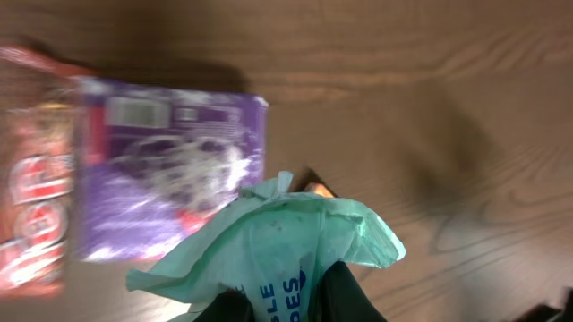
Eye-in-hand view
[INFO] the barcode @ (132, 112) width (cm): 1.8
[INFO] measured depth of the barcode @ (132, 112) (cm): 19.1
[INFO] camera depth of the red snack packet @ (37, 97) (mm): 201
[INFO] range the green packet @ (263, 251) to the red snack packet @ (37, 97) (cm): 22.1
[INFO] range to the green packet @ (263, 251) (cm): 7.7
